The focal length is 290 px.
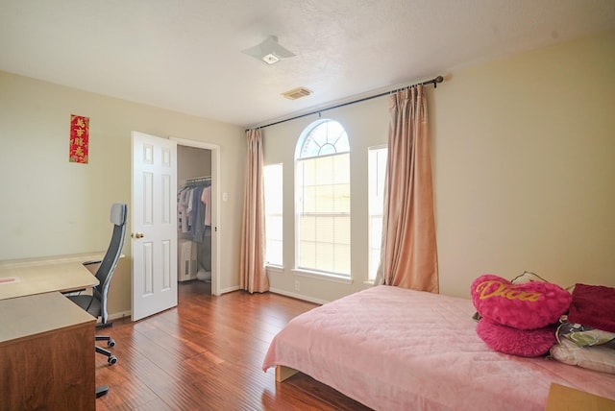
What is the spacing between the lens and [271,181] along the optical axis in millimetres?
4508

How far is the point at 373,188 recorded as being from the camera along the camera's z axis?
11.0 ft

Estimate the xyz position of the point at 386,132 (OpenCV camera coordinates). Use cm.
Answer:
(87, -81, 320)

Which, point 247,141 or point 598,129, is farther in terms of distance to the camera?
point 247,141

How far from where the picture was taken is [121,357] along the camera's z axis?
2.47 m

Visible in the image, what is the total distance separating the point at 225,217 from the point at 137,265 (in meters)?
1.40

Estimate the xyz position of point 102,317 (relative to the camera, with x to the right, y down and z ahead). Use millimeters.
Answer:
(-1644, 897, 2332)

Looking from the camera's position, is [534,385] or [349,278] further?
[349,278]

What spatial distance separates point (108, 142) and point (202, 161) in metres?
2.27

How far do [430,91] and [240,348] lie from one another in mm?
3062

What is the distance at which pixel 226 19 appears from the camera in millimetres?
1959

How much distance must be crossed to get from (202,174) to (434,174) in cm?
421

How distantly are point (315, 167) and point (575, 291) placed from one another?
2844 millimetres

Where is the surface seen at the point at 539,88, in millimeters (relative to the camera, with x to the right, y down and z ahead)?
(1881, -946, 2359)

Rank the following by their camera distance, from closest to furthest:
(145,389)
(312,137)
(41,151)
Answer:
(145,389)
(41,151)
(312,137)

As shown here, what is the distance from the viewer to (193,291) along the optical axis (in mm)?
4566

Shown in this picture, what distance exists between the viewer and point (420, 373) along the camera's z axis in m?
1.54

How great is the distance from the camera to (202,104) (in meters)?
3.62

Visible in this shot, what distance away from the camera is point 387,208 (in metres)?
3.09

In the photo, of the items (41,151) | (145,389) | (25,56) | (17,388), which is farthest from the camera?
(41,151)

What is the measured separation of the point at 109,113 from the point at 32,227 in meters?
1.41

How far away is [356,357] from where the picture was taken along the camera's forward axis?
177 cm

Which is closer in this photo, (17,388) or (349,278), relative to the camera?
(17,388)
